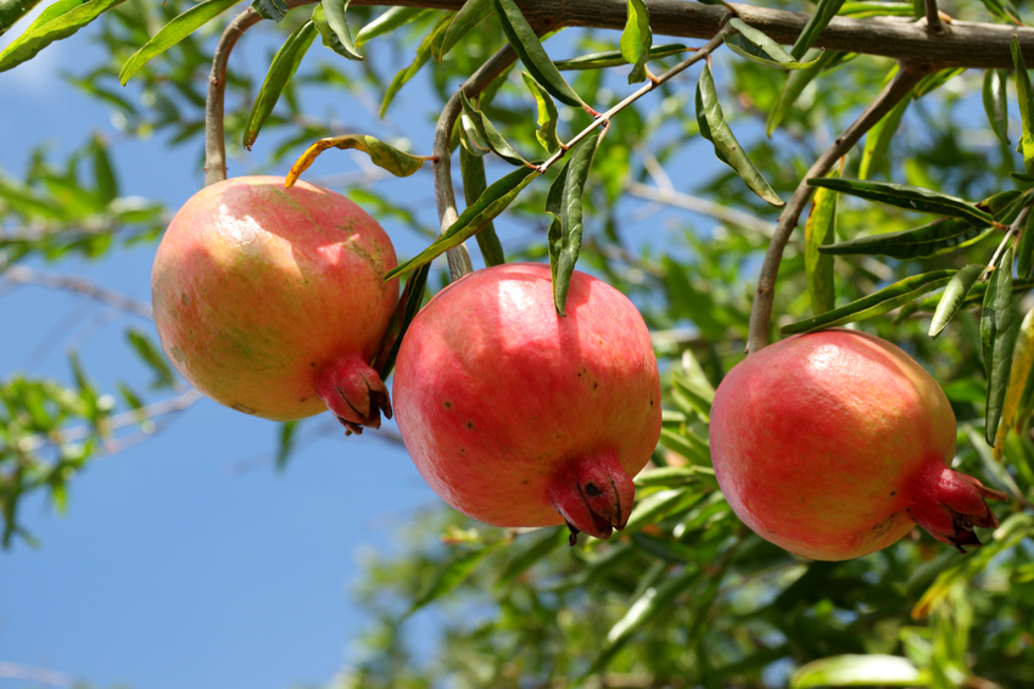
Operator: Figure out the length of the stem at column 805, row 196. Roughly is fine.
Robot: 5 inches
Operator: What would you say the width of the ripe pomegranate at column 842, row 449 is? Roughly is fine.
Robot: 3 inches
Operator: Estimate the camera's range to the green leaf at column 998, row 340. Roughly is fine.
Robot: 16 inches
